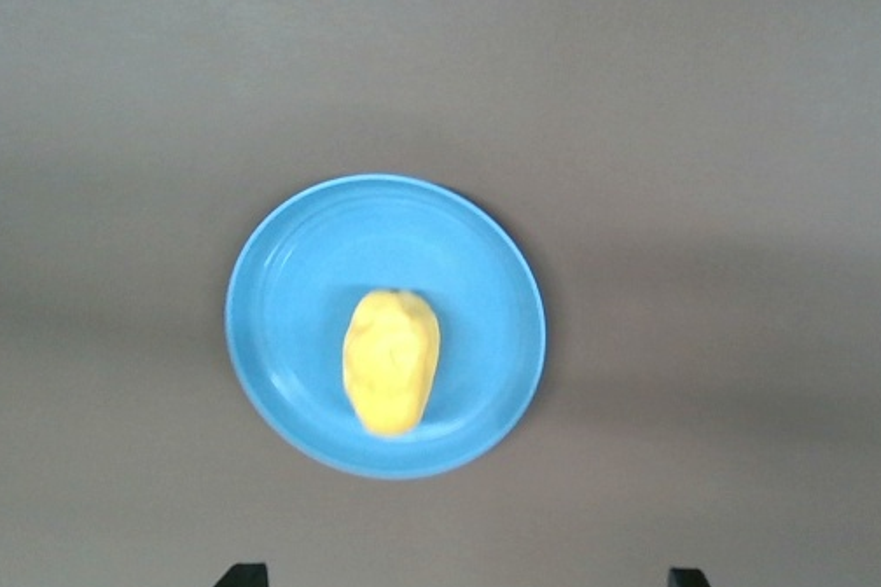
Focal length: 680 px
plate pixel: (x=481, y=299)
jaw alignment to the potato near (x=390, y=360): left 6.2 cm and up 1.9 cm
